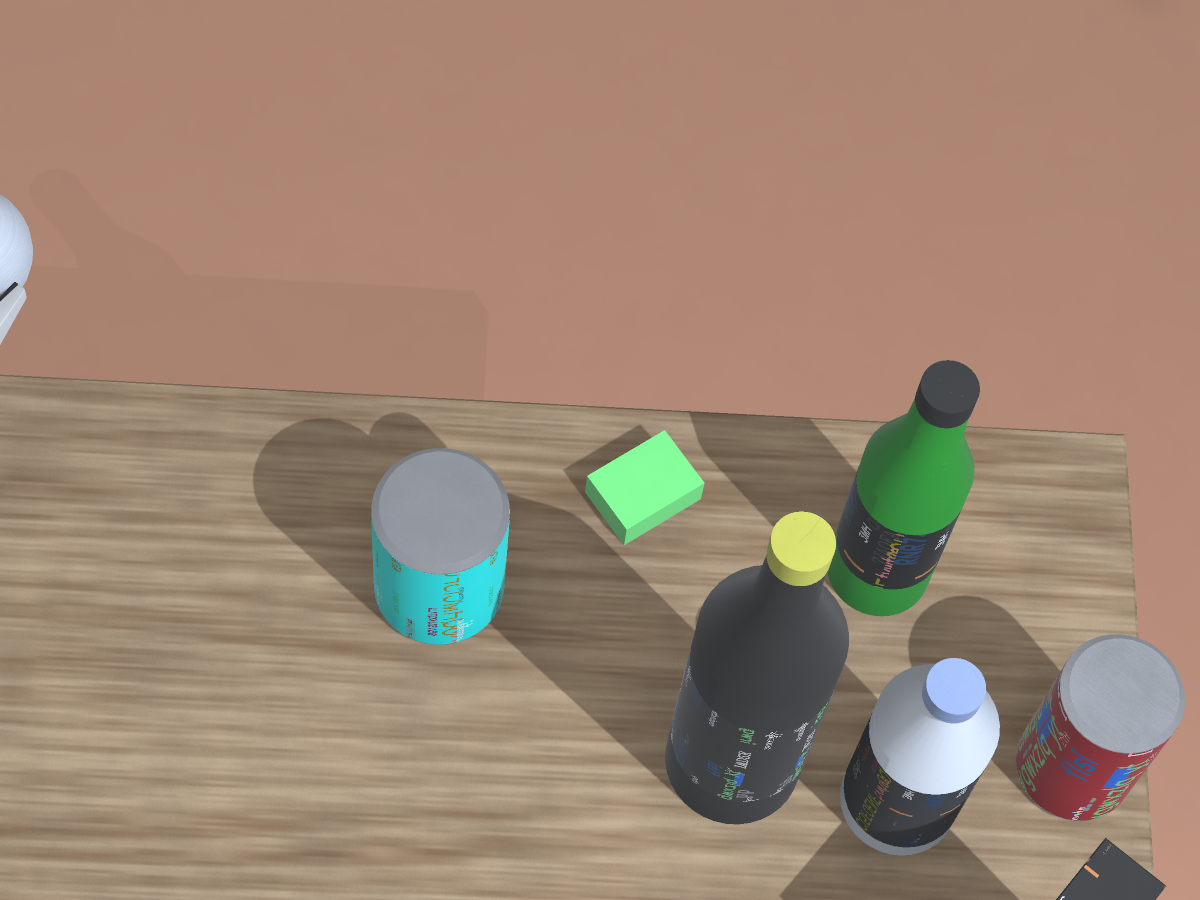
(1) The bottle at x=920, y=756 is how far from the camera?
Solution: About 1.35 metres.
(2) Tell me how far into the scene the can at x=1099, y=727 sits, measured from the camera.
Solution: Somewhere near 1.38 metres.
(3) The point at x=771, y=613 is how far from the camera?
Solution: It's 1.26 metres away.
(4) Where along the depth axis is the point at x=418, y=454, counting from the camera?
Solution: The point at x=418, y=454 sits about 1.44 metres away.
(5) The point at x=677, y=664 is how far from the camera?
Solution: It's 1.51 metres away.
